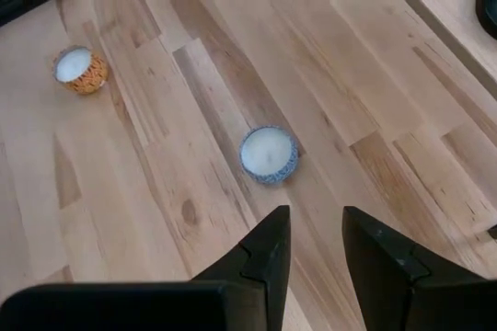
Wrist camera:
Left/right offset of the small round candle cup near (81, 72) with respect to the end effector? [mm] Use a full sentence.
Compared with the fingertips, the small round candle cup near (81, 72) sits off to the side by 287 mm to the left.
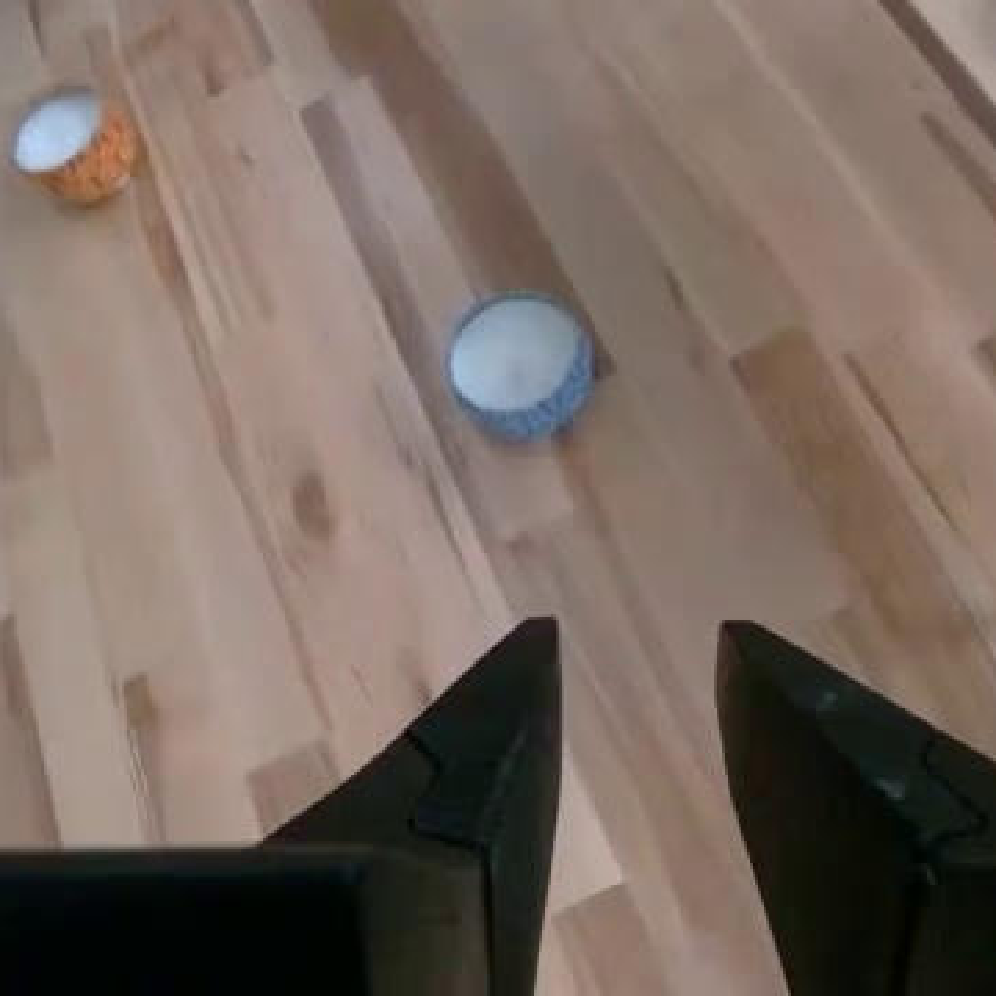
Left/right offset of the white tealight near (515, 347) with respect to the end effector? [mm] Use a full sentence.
Compared with the fingertips, the white tealight near (515, 347) sits off to the side by 33 mm to the left.
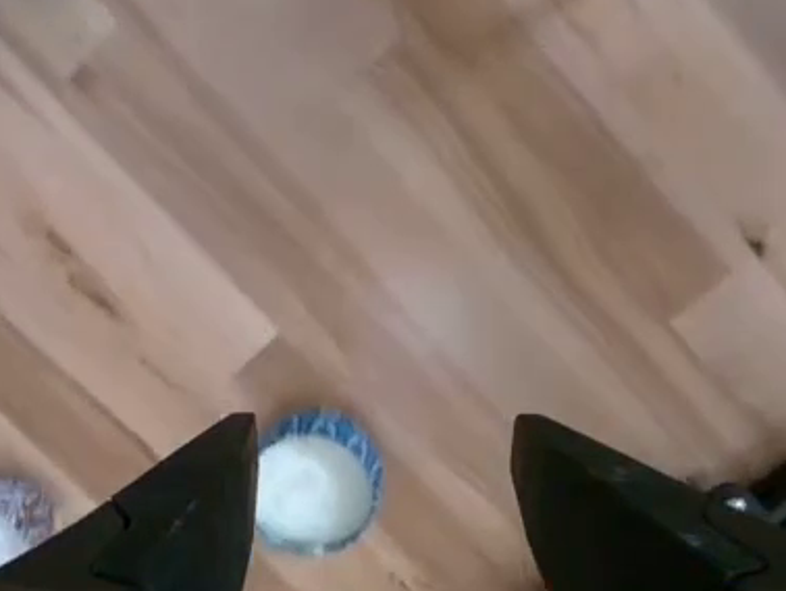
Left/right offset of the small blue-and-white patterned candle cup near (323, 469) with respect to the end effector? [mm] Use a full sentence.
Compared with the fingertips, the small blue-and-white patterned candle cup near (323, 469) sits off to the side by 16 mm to the left.
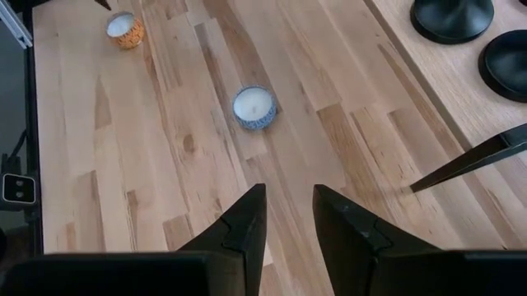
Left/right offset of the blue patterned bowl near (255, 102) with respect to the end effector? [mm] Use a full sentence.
Compared with the fingertips, the blue patterned bowl near (255, 102) sits off to the side by 30 mm to the left.
